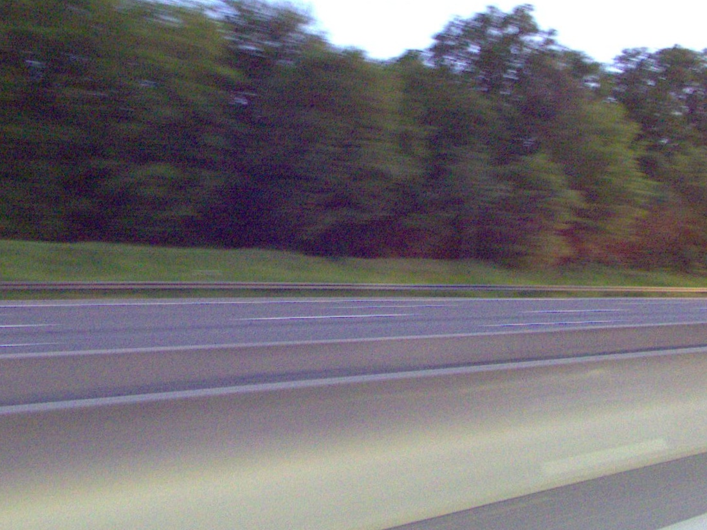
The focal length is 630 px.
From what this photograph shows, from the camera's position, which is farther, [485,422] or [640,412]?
[640,412]

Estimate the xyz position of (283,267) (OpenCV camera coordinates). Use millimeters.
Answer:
(-4287, 161, 37954)

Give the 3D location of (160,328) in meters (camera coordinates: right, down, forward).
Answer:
(-4.56, 1.46, 14.54)

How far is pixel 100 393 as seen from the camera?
4.18 m

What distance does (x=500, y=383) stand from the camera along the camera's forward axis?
4622mm

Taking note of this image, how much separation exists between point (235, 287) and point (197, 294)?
1947mm

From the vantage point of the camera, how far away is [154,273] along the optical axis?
3118 centimetres

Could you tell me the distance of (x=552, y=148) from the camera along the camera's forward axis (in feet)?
184

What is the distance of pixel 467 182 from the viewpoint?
152 feet

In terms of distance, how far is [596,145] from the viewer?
58947mm

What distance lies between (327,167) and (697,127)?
192 ft

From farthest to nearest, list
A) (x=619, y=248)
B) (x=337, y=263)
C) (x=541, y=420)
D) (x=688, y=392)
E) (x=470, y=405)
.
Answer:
1. (x=619, y=248)
2. (x=337, y=263)
3. (x=688, y=392)
4. (x=541, y=420)
5. (x=470, y=405)

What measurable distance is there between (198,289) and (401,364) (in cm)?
2531

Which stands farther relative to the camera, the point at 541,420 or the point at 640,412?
the point at 640,412

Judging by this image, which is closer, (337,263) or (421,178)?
(337,263)

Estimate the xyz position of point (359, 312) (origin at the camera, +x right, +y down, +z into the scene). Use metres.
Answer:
(0.16, 1.58, 22.02)

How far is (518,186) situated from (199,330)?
43106 mm

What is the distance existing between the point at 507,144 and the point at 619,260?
45.5ft

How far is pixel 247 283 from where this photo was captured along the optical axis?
101 ft

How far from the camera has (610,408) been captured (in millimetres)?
5333

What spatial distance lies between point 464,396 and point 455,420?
0.54 feet

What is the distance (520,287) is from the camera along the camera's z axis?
39828mm

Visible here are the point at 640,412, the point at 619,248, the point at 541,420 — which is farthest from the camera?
the point at 619,248
